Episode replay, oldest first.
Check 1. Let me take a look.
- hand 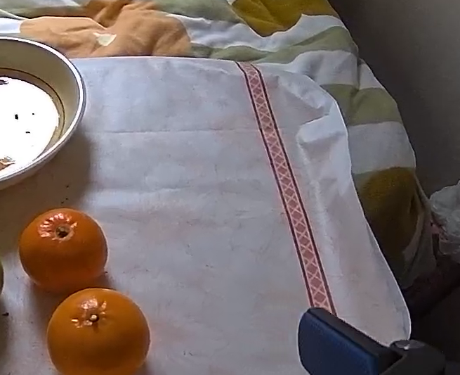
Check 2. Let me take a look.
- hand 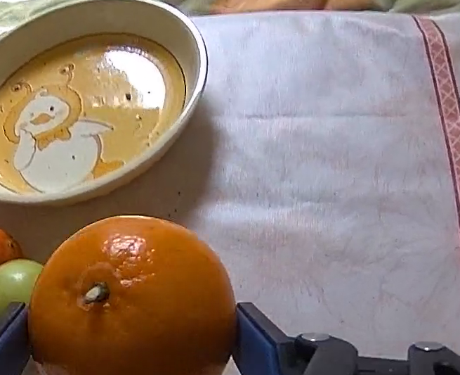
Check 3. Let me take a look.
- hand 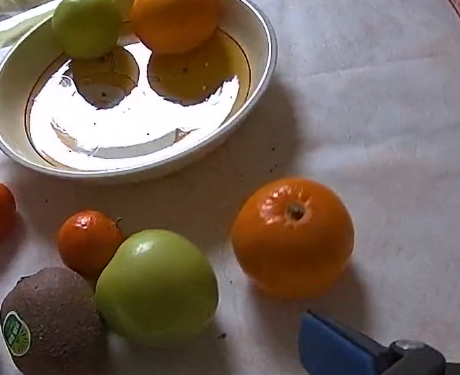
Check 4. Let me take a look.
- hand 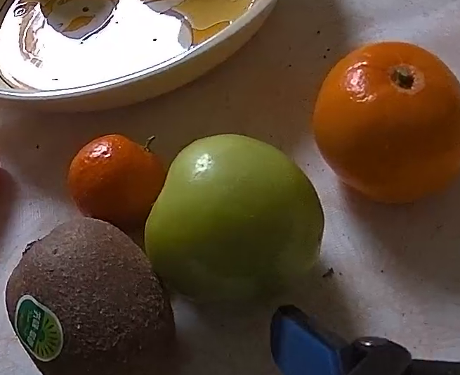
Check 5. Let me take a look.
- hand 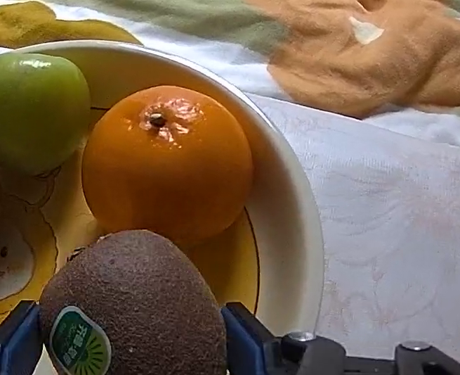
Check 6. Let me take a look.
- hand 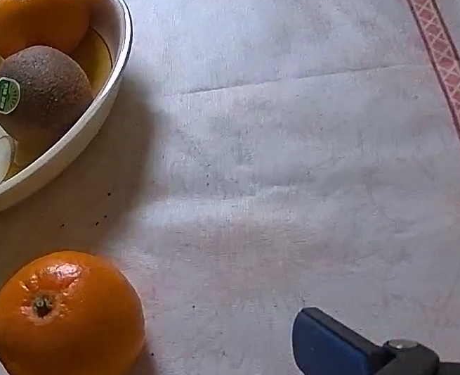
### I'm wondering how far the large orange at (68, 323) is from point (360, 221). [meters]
The segment joining point (360, 221) and the large orange at (68, 323) has a length of 0.129 m.

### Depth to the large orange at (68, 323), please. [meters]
The camera depth at the large orange at (68, 323) is 0.171 m.

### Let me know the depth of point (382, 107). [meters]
Seen from the camera, point (382, 107) lies at a depth of 0.257 m.

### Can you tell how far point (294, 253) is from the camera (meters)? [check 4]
In camera coordinates, point (294, 253) has a depth of 0.160 m.

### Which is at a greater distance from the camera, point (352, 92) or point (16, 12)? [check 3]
Given point (352, 92) and point (16, 12), the farther one from the lens is point (16, 12).

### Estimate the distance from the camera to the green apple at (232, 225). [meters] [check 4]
The green apple at (232, 225) has a depth from the camera of 0.153 m.

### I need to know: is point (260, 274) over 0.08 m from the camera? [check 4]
Yep.

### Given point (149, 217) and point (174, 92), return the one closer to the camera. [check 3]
In the comparison between point (149, 217) and point (174, 92), the closer to the camera is point (149, 217).

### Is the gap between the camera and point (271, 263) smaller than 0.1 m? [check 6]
Nope.

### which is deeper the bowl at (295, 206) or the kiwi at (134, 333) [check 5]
Comparing the kiwi at (134, 333) and the bowl at (295, 206), the more distant object is the bowl.

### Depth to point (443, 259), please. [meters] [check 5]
From the lens, point (443, 259) is about 0.214 m away.

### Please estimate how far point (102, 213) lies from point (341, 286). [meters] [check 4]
The distance from point (102, 213) to point (341, 286) is 0.089 m.

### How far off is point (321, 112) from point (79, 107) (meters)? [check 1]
Measured in 3D, the distance from point (79, 107) to point (321, 112) is 0.227 m.

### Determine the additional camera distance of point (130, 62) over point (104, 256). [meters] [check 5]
Relative to point (104, 256), point (130, 62) is further back by 0.096 m.

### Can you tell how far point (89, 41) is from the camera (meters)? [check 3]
From the lens, point (89, 41) is about 0.362 m away.

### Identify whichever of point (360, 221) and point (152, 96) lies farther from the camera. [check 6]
Comparing how far point (360, 221) and point (152, 96) are from the camera, the farther is point (152, 96).

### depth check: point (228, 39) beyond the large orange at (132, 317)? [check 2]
Yep.

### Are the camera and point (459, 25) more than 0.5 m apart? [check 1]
Yep.

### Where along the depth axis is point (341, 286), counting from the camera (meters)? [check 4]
The camera sees point (341, 286) at a depth of 0.180 m.

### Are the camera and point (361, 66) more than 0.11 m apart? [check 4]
Yep.

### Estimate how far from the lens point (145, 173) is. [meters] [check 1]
Measured from the camera, point (145, 173) is 0.432 m away.

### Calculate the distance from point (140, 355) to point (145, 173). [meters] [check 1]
Point (140, 355) and point (145, 173) are 0.176 m apart.

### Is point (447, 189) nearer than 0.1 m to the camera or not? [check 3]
Nope.

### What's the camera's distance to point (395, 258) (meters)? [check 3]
The camera sees point (395, 258) at a depth of 0.269 m.

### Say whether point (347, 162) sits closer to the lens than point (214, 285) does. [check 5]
Nope.

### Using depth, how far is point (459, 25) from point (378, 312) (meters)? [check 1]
The 3D distance between point (459, 25) and point (378, 312) comes to 0.773 m.

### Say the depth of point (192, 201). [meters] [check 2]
From the lens, point (192, 201) is about 0.327 m away.

